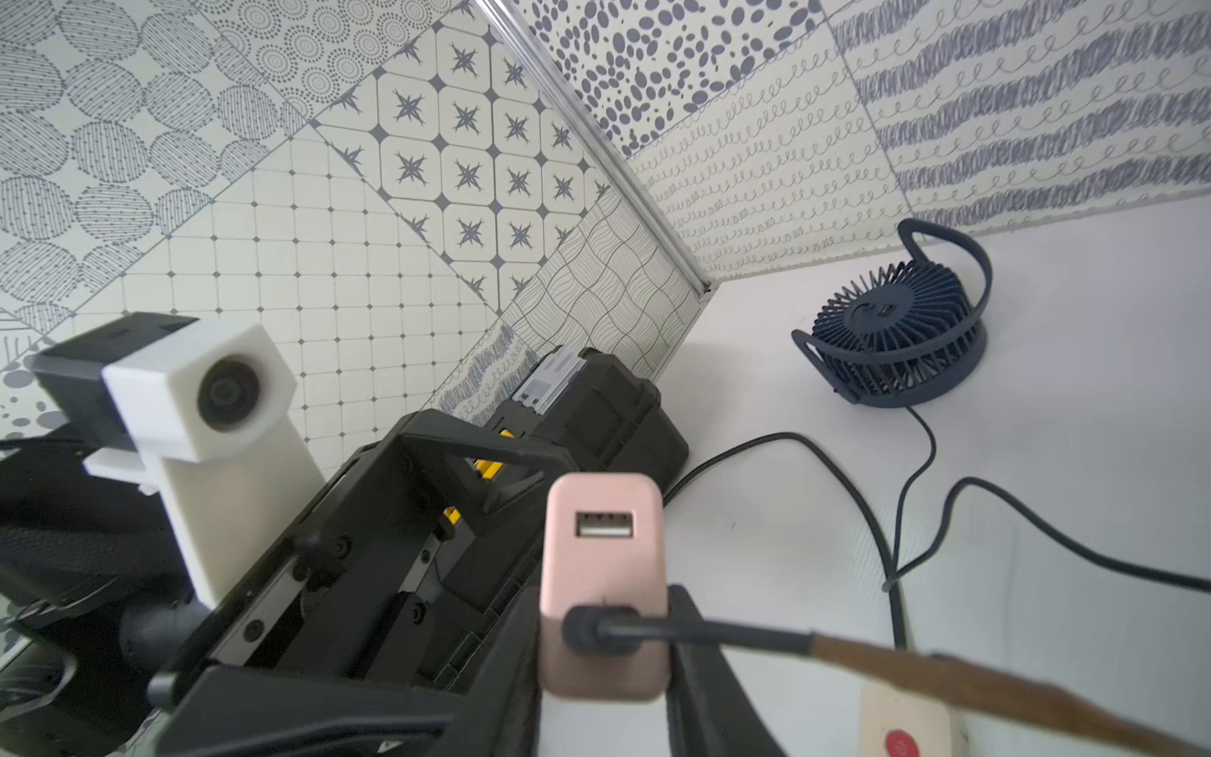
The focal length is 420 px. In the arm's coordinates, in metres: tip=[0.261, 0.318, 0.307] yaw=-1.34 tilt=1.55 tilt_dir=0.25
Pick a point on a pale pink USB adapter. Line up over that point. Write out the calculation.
Pale pink USB adapter: pixel (603, 561)
Where the gripper would land: below the picture
Gap right in the picture ≈ 0.017 m
Gap up in the picture ≈ -0.008 m (as if seen from straight overhead; perspective puts the point's pixel above the landing spot)
Picture right, in the arm's axes = (cos(yaw), sin(yaw)) = (cos(-1.34), sin(-1.34)) = (0.229, -0.973)
Picture up, in the arm's axes = (-sin(yaw), cos(yaw)) = (0.973, 0.229)
Move = gap right * picture right + gap up * picture up = 0.017 * (0.229, -0.973) + (-0.008) * (0.973, 0.229) = (-0.004, -0.018) m
Target = tip + move = (0.261, 0.318) + (-0.004, -0.018) = (0.257, 0.300) m
Distance to move = sqrt((-0.004)^2 + (-0.018)^2) = 0.018 m
Lined up to begin with (within 0.02 m)? 0.018 < 0.02, so yes
